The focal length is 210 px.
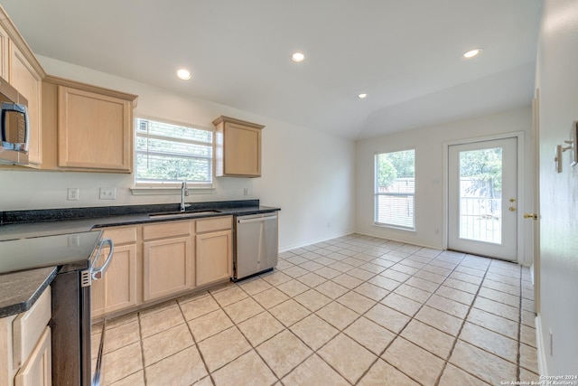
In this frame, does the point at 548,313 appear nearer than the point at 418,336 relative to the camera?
Yes

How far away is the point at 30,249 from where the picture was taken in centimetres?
112

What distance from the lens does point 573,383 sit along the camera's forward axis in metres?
0.75

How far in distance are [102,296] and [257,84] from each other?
2909mm

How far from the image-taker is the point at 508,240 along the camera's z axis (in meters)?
3.41

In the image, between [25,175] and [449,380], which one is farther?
[25,175]

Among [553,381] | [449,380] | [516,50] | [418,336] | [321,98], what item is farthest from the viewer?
[321,98]

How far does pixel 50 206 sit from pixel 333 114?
4.08m

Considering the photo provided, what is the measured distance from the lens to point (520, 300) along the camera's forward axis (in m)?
2.24

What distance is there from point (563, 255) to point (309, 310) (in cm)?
178

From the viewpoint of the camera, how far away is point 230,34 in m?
2.15

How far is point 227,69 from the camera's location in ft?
8.57

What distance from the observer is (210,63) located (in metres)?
2.49

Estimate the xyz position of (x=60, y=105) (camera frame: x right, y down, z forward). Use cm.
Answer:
(-201, -77, 188)

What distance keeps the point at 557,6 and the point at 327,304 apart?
258cm

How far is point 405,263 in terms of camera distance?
3330mm

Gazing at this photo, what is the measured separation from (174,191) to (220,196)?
0.63 m

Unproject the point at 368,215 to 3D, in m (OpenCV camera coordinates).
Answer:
(1.93, 0.55, 5.15)

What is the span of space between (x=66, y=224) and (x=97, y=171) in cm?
56

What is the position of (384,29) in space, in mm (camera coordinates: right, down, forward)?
(917, -1573, 2047)

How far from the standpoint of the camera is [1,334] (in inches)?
23.6

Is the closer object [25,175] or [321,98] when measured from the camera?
[25,175]

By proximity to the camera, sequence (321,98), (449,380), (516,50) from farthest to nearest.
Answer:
(321,98)
(516,50)
(449,380)
